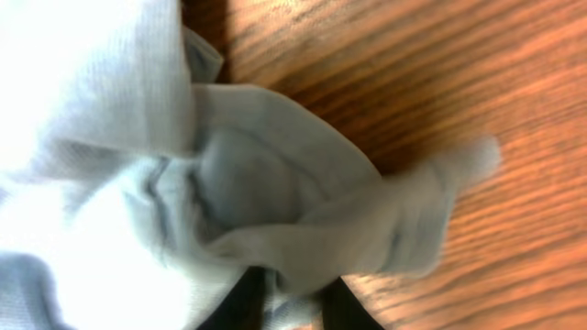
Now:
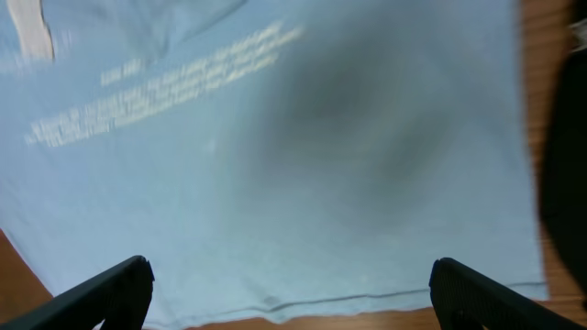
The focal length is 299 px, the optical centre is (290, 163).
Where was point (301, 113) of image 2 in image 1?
out of view
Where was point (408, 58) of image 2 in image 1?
out of view
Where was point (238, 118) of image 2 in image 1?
out of view
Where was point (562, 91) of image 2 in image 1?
out of view
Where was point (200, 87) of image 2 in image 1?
out of view
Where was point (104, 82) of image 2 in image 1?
out of view
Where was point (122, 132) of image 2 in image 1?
out of view
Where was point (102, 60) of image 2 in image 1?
out of view
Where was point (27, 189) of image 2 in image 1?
out of view
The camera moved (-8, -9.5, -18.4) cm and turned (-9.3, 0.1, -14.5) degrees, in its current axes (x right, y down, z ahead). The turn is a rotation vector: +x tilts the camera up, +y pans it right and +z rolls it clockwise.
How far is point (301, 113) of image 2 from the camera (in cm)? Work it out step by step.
Same point in image 1: out of view, so can't triangulate
Depth by eye ~ 22.5 cm
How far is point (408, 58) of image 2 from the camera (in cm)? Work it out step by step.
Same point in image 1: out of view, so can't triangulate
Depth by eye ~ 19.8 cm
